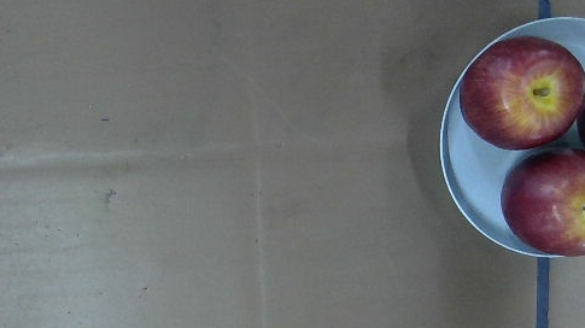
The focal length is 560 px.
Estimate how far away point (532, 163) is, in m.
0.408
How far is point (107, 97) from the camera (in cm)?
44.4
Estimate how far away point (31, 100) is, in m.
0.444
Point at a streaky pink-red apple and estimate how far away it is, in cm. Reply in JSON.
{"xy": [522, 91], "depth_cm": 37.1}
